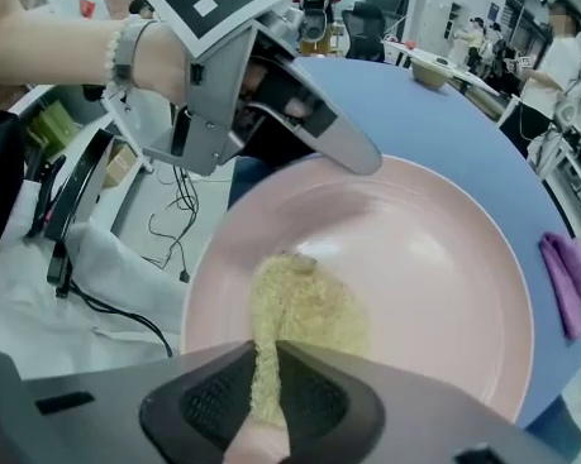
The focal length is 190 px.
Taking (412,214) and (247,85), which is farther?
(412,214)

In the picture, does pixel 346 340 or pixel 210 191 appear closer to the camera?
pixel 346 340

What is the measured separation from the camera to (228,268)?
12.1cm

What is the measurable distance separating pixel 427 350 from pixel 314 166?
166 mm

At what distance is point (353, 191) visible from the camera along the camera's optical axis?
16.5 centimetres

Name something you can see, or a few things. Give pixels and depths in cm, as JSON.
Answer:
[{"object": "plate", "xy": [433, 273], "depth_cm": 13.8}, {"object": "sponge", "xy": [306, 309], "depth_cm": 12.3}]

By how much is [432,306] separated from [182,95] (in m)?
0.239

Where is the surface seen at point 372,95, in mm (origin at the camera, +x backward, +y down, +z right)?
(-303, -252, 155)

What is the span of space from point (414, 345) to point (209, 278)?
0.497ft

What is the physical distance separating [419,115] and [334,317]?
1.176ft

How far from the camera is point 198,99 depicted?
86mm

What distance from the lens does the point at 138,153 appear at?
117.0 cm

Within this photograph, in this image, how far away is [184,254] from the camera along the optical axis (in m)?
1.013

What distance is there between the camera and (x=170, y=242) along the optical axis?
1.057 meters

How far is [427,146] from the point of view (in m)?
0.228

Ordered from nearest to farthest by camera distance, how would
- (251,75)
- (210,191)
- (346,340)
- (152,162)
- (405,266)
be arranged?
(251,75) < (346,340) < (405,266) < (210,191) < (152,162)

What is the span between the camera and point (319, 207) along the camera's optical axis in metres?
0.159

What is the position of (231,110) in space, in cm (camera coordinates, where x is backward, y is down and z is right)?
(-9.0, -6.6, -3.0)
